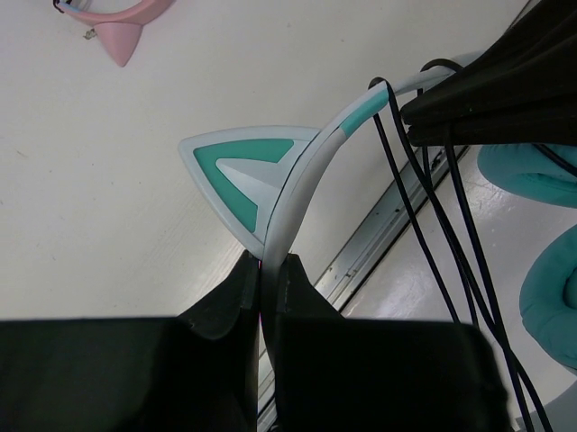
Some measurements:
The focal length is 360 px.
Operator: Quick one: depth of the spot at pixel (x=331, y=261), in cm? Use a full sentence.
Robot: The spot at pixel (x=331, y=261) sits 39.8 centimeters from the camera.
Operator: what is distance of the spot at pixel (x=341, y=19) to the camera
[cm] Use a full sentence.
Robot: The depth of the spot at pixel (x=341, y=19) is 38.7 centimeters.
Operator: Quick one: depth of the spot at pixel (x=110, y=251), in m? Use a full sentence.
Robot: The distance from the camera to the spot at pixel (x=110, y=251) is 0.421 meters.
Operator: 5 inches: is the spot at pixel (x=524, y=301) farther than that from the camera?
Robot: yep
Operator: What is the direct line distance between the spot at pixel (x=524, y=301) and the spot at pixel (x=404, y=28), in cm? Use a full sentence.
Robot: Going straight from the spot at pixel (x=524, y=301) to the spot at pixel (x=404, y=28) covers 32.4 centimeters.
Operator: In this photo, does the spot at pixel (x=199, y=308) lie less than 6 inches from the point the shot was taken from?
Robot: yep
